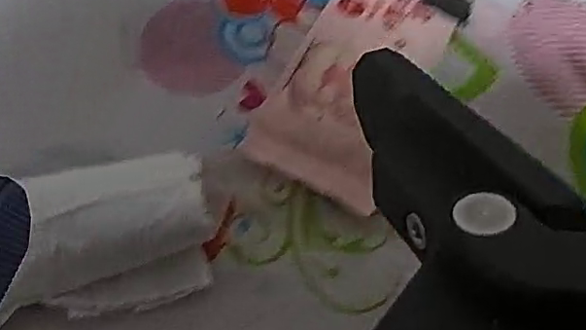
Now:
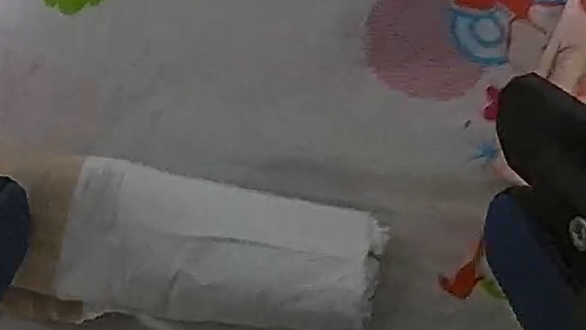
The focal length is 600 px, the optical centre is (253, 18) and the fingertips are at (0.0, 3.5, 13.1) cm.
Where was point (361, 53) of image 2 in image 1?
[135, 58]
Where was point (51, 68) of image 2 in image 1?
out of view
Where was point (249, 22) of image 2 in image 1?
[45, 36]
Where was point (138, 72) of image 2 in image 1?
out of view
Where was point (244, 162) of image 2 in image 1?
[31, 149]
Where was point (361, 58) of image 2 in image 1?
[135, 63]
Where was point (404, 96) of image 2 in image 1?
[169, 93]
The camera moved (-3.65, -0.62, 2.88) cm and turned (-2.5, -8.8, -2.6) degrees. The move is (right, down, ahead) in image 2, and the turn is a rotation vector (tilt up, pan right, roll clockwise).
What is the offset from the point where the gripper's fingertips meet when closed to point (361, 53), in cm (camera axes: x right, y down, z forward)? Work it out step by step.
In image 1: (135, 58)
Lens distortion: small
With the camera's turn undone = (135, 58) rotated by (2.5, 8.8, 2.6) degrees = (228, 28)
Parallax in x = 228 − 361 = -133 px
Pixels from centre = 228 − 253 = -25 px
Depth = (focal length × move right − pixels from centre × move ahead) ÷ parallax = (600 × (-3.65) − (-25) × 2.88) ÷ (-133) = (-2190 − (-72)) ÷ (-133) = -2118 ÷ (-133) = 15.9 cm
Right of the camera = (x − centre x) × depth ÷ focal length = (361 − 253) × 15.9 ÷ 600 = 2.9 cm
Down from the camera = (y − centre y) × depth ÷ focal length = (53 − 18) × 15.9 ÷ 600 = 0.9 cm
Offset = (right, down, depth) − fingertips = (2.9, 0.9, 15.9) − (0.0, 3.5, 13.1) = (2.9, -2.6, 2.8) cm
Between the fingers? no
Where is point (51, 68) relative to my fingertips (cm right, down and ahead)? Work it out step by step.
In image 1: out of view, so can't triangulate
Depth by eye ≈ 15.4 cm
Right of the camera ≈ -5.4 cm
Down from the camera ≈ 1.3 cm
Offset = (right, down, depth) − fingertips = (-5.4, 1.3, 15.4) − (0.0, 3.5, 13.1) = (-5.4, -2.2, 2.3) cm
Between the fingers? no
